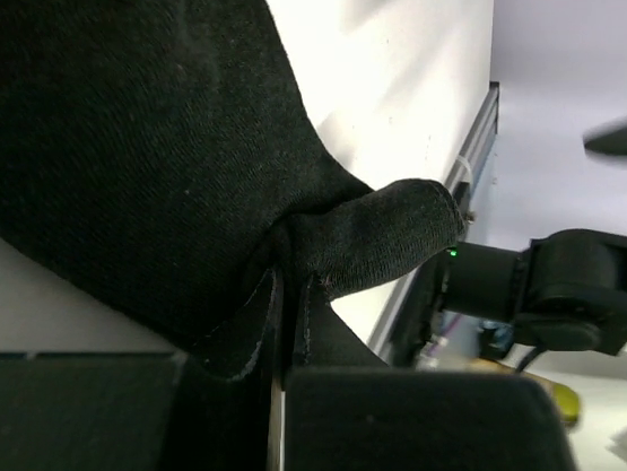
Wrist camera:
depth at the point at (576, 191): 0.59 m
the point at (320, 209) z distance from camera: 0.17 m
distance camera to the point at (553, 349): 0.33 m
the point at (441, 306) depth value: 0.38 m
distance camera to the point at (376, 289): 0.28 m
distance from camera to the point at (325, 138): 0.19 m
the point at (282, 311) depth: 0.10 m
